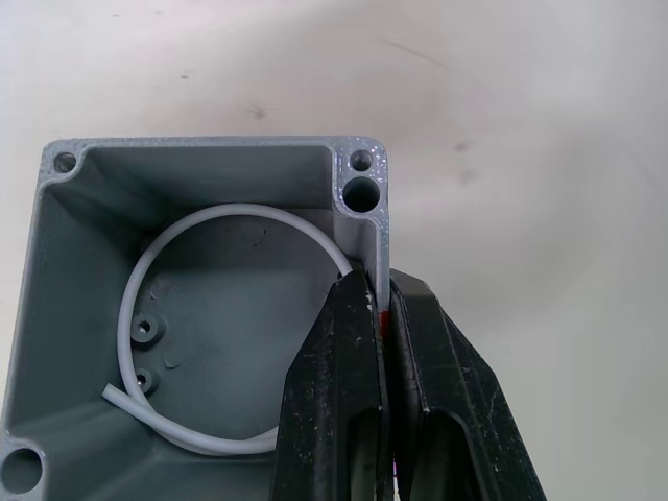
the surface at column 443, row 346 depth from viewpoint: 66 mm.
farther object (the surface at column 223, row 349 | the surface at column 156, row 41): The surface at column 156, row 41.
range to the surface at column 260, row 160: 88 mm.
